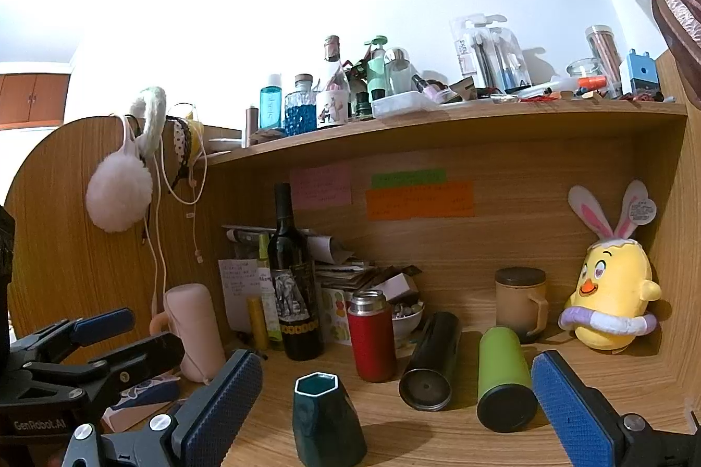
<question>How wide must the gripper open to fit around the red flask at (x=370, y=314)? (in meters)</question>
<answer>0.058m</answer>
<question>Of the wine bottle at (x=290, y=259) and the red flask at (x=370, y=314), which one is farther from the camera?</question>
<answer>The wine bottle</answer>
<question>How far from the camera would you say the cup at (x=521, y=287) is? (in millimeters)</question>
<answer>487mm</answer>
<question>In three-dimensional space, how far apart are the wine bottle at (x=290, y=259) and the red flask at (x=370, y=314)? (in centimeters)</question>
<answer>16.7cm</answer>
